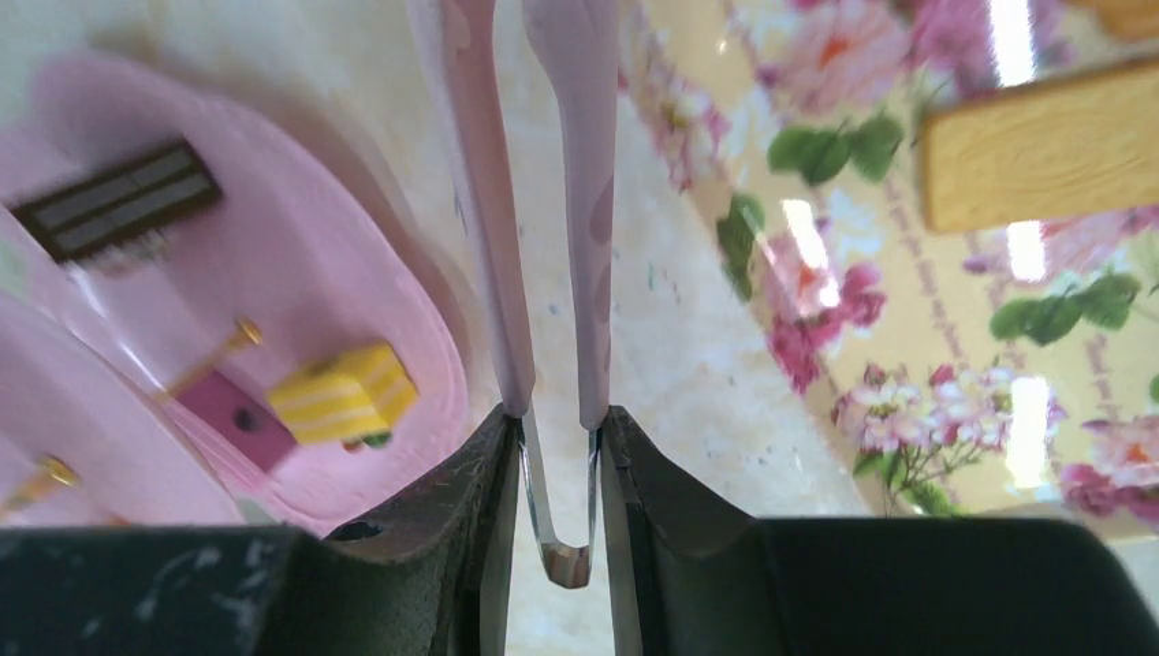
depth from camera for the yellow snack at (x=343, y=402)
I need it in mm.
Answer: 266 mm
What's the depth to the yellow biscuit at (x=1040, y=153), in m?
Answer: 0.153 m
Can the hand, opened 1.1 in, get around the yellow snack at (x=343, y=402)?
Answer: no
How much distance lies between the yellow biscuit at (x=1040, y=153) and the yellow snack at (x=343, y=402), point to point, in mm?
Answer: 265 mm
